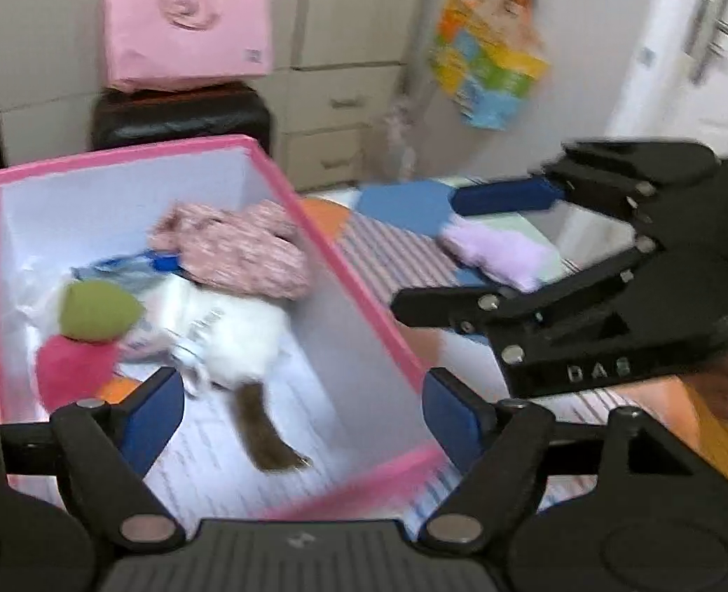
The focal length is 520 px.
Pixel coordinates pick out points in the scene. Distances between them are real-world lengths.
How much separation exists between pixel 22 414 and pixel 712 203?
343 millimetres

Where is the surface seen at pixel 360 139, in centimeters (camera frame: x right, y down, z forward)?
(-0.5, -44.4, 145.2)

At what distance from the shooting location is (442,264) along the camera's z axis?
1.670 feet

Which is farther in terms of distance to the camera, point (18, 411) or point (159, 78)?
point (159, 78)

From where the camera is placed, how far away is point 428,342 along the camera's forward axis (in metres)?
0.433

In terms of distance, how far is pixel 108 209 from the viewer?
0.368m

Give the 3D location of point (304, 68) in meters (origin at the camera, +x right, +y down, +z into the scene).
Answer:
(-0.136, -0.551, 1.182)

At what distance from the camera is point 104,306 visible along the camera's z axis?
29.2 cm

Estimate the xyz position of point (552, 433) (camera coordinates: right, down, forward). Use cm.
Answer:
(3.9, 2.8, 10.0)

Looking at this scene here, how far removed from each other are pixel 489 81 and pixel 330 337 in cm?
81.7

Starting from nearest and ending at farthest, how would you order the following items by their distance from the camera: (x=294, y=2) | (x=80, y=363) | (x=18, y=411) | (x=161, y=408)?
(x=161, y=408), (x=18, y=411), (x=80, y=363), (x=294, y=2)

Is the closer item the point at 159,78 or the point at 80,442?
the point at 80,442

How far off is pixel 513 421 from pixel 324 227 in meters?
0.424

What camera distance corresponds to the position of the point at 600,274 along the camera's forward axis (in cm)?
16.8

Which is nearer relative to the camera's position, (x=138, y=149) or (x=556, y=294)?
(x=556, y=294)

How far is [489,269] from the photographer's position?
0.488 metres

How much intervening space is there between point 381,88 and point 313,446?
48.24 inches

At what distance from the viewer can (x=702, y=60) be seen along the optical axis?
31.09 inches

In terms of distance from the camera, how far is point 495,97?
99.3cm

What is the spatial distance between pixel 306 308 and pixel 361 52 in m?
1.078

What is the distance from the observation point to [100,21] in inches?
32.38

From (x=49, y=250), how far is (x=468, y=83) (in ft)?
2.986

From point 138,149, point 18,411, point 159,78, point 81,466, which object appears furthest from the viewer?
point 159,78
